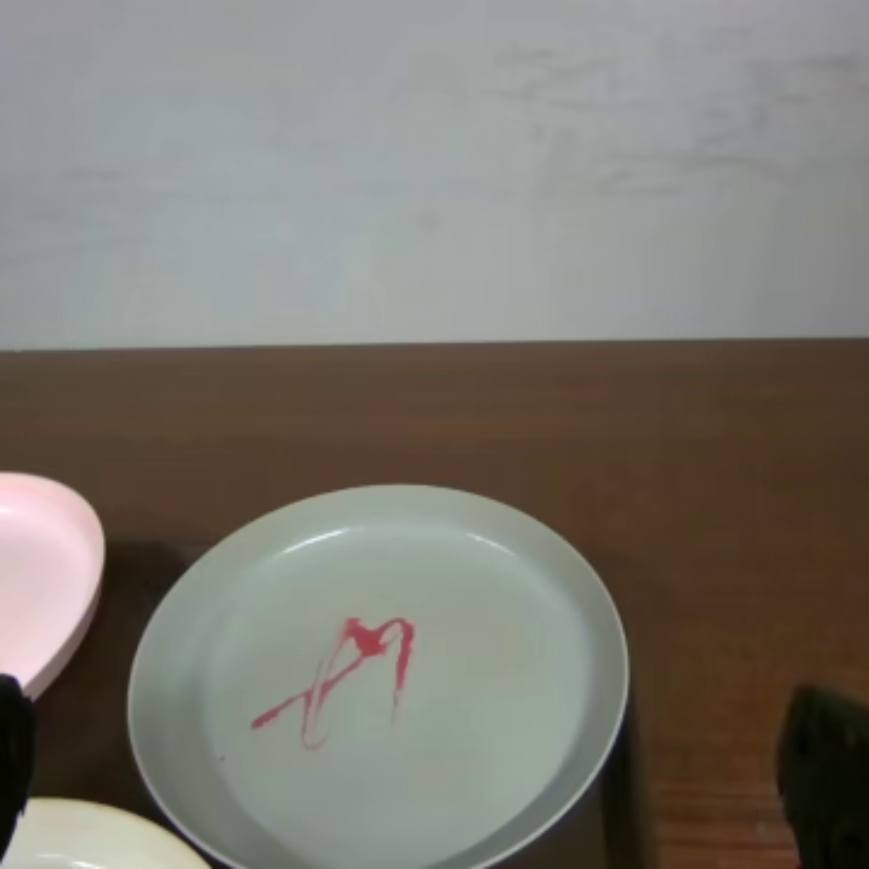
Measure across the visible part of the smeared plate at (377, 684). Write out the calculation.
Physical span ~ 18.7 cm
Edge pixels: (131, 677), (626, 677)
Span in the image = 626 - 131 = 495 px
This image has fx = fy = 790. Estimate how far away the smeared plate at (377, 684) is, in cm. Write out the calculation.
Depth = focal length * physical span / span in the image = 790 * 18.7 / 495 = 29.8 cm
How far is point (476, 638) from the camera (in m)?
0.329
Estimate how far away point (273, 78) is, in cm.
56.1
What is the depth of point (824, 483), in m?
0.431
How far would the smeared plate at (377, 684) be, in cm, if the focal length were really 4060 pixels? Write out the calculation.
Depth = focal length * physical span / span in the image = 4060 * 18.7 / 495 = 153.4 cm
